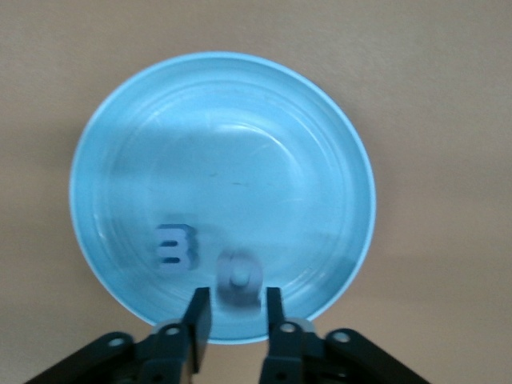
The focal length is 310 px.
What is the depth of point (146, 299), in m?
0.228
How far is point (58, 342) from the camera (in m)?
0.256
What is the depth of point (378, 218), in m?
0.224
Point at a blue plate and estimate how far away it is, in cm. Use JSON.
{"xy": [221, 174], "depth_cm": 21.4}
